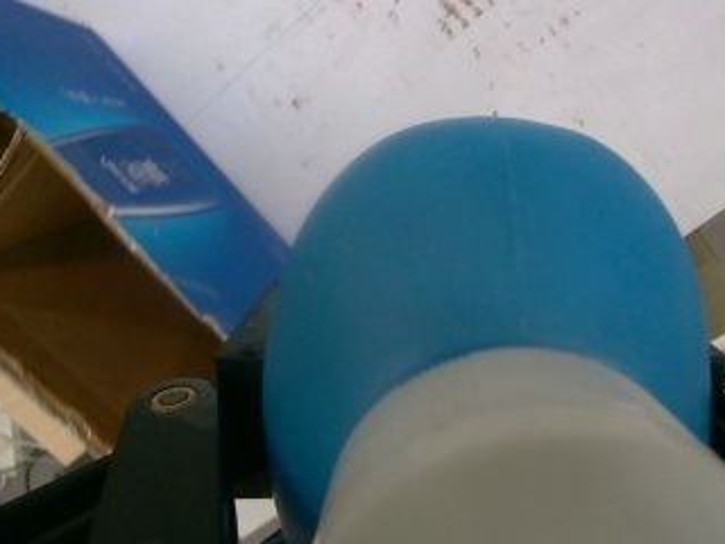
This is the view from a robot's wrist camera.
> Depth of the box at x=55, y=261 from the viewer (m)? Round it.
0.32
> Can you estimate how far the blue bottle at x=492, y=295 is from the box at x=55, y=261 (m)? Round it.
0.32
> How much is the distance from pixel x=125, y=370 to pixel x=12, y=298 (m)? Round it.
0.07
> Pixel x=263, y=463: more than 0.18 m from the lens or not? (yes/no)
no
> Checking: how far is the blue bottle at x=492, y=295 from my camera right now (m)? Round it.
0.08
> Depth estimate for pixel x=721, y=230, please. I need it in m. Round it.
0.96
> Measure the straight-line distance from pixel x=259, y=406 to pixel x=340, y=128. I need it in m. Round it.
0.29
